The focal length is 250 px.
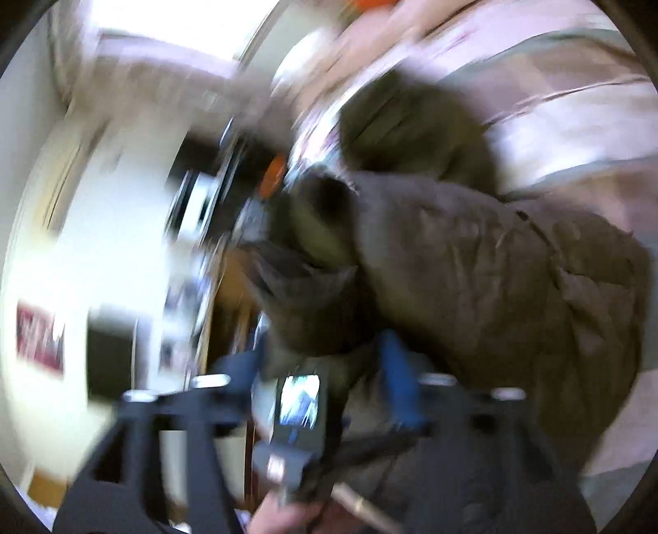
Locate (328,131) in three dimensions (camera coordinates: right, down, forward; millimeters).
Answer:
(10, -490, 806)

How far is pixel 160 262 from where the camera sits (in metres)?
1.922

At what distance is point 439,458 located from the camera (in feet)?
0.148

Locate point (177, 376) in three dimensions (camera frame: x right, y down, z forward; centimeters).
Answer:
(-153.1, 111.2, 213.5)

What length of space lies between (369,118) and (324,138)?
46.7 cm

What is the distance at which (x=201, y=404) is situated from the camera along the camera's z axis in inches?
2.50

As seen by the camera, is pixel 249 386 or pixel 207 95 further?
pixel 207 95

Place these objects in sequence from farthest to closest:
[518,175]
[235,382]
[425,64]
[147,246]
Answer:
[147,246], [425,64], [518,175], [235,382]

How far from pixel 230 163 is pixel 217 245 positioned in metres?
0.583

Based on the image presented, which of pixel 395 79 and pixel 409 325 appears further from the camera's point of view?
pixel 395 79

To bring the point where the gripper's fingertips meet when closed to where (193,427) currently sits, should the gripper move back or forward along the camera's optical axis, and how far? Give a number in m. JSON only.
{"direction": "back", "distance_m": 0.076}

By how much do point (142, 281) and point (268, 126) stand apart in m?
1.724

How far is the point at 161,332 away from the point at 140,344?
26.5cm

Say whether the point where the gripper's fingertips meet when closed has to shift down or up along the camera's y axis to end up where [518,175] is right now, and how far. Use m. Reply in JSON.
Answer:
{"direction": "up", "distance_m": 0.174}

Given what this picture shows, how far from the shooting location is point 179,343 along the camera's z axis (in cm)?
211.7

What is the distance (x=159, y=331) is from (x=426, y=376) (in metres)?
2.595

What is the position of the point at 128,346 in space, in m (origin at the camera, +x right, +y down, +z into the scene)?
(-1.936, 0.752, 1.850)

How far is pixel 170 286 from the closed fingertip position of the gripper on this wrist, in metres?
2.363

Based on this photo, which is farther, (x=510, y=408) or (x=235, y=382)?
(x=235, y=382)

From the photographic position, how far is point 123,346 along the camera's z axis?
1816 mm

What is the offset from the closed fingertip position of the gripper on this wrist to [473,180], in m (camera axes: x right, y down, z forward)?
(0.202, -0.160, 0.162)

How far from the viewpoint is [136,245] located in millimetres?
1776

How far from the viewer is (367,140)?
42.8cm

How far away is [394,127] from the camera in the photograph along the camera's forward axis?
0.378m

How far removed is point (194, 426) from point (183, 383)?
9.232 feet

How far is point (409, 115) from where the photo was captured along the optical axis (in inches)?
13.40

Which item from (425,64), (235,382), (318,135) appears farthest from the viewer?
(318,135)
